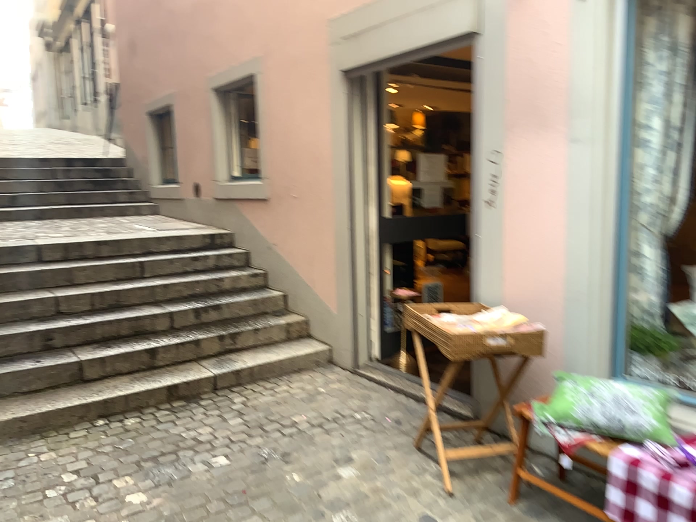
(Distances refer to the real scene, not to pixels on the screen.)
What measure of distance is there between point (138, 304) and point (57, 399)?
48.1 inches

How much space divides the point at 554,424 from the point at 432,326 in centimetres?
65

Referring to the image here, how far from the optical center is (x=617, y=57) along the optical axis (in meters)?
2.56

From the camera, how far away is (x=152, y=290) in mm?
4719

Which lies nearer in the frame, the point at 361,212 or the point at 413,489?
the point at 413,489

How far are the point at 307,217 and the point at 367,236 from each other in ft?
2.26

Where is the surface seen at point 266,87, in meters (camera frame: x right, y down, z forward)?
(-0.64, -1.47, 4.89)

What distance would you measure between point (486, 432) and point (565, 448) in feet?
3.21

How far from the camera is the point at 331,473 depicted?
9.32 feet

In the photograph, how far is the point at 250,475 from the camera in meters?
2.82

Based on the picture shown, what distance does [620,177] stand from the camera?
2.73m

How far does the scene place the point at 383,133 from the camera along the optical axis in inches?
163

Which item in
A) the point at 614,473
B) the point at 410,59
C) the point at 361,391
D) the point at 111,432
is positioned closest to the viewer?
the point at 614,473

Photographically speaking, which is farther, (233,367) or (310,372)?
(310,372)

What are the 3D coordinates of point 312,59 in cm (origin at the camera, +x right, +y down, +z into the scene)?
(-23, -153, 442)

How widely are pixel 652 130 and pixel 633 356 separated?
107 centimetres

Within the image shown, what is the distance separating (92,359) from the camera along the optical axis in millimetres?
3936

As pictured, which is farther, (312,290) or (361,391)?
(312,290)

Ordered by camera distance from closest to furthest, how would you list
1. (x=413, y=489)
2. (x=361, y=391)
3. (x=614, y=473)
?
(x=614, y=473), (x=413, y=489), (x=361, y=391)

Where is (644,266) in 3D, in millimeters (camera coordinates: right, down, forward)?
(1402, 24, 2693)

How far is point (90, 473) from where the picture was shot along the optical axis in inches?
111

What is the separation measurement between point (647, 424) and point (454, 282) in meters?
2.56

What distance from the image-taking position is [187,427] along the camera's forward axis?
11.1ft
